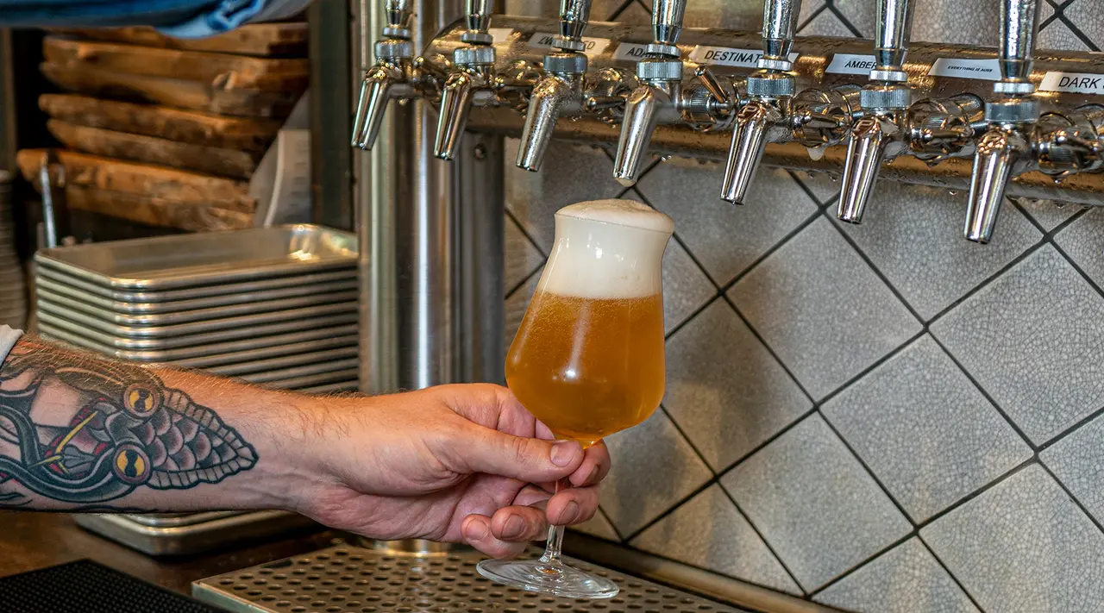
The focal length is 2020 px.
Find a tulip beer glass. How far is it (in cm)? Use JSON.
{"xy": [588, 353], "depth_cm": 113.4}
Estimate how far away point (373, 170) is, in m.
1.421
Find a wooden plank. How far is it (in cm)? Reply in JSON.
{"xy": [184, 64], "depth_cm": 189.5}
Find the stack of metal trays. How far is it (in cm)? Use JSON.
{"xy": [212, 303], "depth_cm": 144.1}
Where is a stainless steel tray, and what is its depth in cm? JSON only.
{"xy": [190, 314], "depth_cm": 143.1}
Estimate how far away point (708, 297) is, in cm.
142.2
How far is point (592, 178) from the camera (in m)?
1.462
